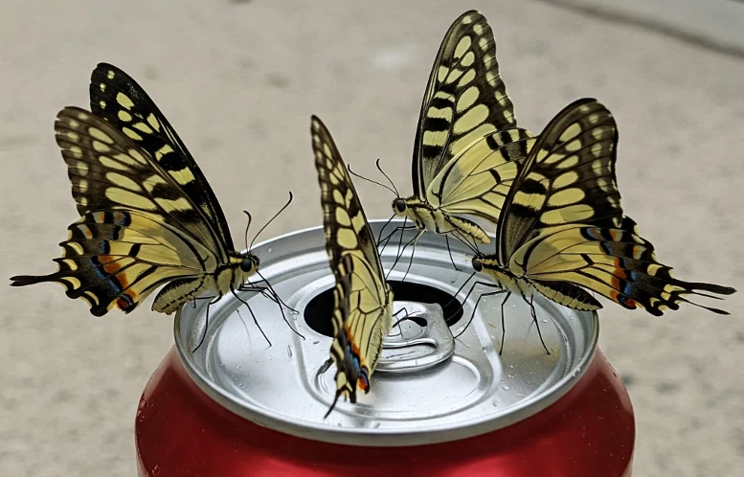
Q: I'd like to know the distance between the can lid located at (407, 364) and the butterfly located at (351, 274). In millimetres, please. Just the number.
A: 19
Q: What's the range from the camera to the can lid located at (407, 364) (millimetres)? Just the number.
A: 172
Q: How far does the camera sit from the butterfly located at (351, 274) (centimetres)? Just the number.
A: 15.9
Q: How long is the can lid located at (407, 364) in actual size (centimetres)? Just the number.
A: 5.3
